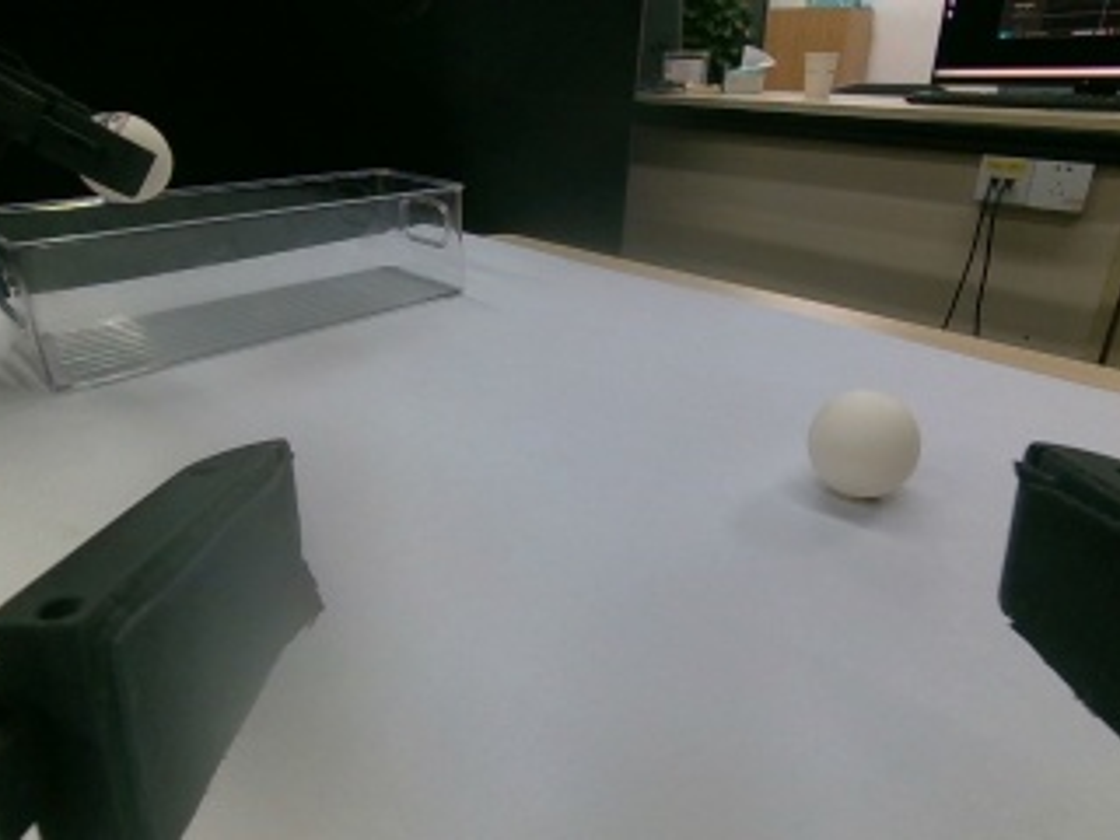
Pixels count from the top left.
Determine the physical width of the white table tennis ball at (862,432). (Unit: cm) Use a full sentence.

The white table tennis ball at (862,432) measures 3.6 cm across.

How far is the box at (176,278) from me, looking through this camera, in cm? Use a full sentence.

The distance from the camera to the box at (176,278) comes out to 38.0 cm.

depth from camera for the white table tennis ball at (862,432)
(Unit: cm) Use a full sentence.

The white table tennis ball at (862,432) lies at roughly 26.5 cm from the camera.

